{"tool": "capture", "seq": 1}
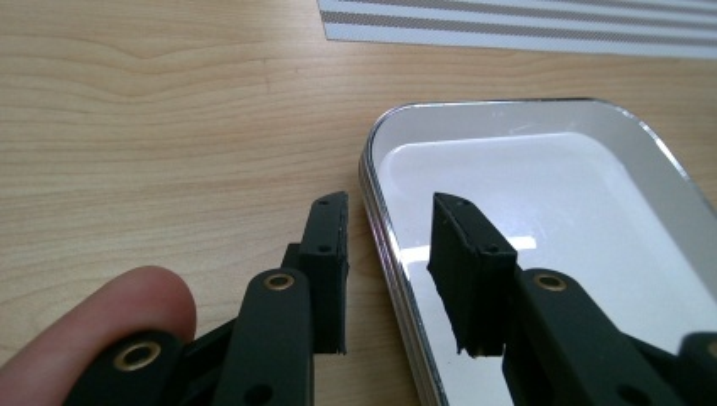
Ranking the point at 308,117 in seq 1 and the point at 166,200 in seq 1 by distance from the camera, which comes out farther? the point at 308,117 in seq 1
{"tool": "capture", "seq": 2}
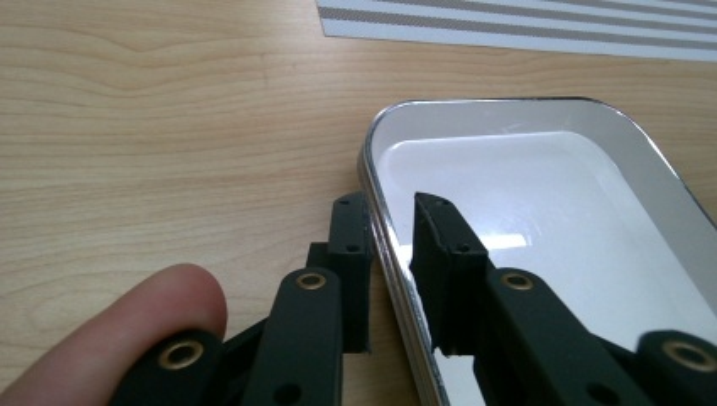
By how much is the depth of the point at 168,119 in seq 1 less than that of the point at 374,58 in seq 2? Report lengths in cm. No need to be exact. 5 cm
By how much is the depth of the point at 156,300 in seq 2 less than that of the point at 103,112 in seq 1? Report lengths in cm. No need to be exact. 9 cm
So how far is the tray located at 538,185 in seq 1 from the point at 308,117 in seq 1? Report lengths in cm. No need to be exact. 12 cm
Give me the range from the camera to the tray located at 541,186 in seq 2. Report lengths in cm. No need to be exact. 18 cm
